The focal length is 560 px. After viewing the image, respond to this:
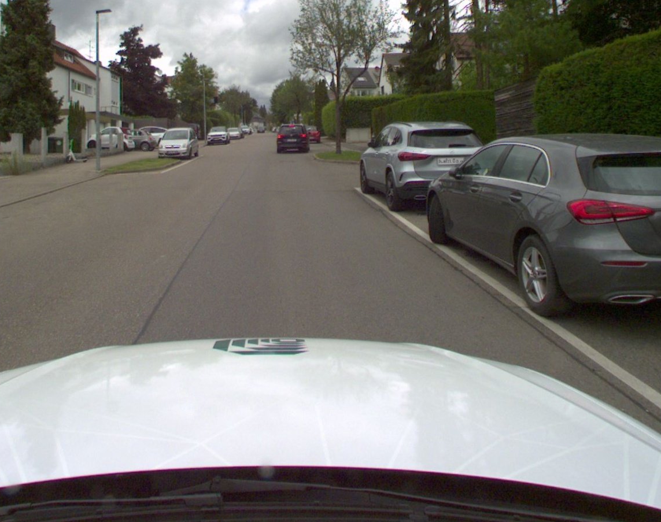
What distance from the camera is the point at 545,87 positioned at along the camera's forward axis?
11.6 meters

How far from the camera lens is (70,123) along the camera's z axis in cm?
2898

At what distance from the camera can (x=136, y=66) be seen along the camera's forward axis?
5896cm

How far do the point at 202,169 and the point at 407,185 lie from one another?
12432 mm

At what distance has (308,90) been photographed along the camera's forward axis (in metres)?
74.5

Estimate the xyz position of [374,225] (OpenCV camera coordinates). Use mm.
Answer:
(648, -553, 8975)

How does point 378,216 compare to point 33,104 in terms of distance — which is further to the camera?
point 33,104

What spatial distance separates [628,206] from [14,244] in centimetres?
739

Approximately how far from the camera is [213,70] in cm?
6548

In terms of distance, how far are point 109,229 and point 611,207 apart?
6864 mm

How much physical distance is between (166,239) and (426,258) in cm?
352

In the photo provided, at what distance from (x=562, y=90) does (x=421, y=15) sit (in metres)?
18.9

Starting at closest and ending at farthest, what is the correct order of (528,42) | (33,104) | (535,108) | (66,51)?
(535,108)
(528,42)
(33,104)
(66,51)

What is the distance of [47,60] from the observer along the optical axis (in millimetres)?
23520

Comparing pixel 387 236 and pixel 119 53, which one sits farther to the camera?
pixel 119 53

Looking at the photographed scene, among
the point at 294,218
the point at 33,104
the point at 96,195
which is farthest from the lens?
the point at 33,104

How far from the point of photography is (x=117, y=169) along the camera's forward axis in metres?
20.0

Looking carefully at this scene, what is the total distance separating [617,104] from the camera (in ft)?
30.2

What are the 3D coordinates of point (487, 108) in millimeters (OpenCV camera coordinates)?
(5543, -5384, 20316)

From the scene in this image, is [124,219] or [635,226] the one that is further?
[124,219]

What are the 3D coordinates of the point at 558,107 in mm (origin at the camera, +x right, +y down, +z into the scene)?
(4293, -2898, 11004)

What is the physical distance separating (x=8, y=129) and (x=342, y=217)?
767 inches

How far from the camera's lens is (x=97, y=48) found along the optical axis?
19030 millimetres
